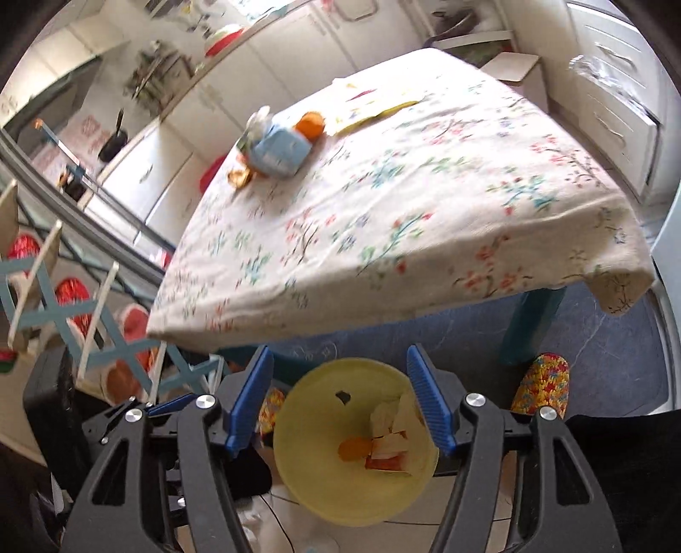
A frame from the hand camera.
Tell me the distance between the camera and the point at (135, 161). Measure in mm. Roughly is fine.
Around 959 millimeters.
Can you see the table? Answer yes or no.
yes
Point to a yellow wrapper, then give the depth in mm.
(375, 112), 246 millimeters
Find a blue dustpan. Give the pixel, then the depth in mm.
I don't see a blue dustpan.
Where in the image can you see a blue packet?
(279, 149)
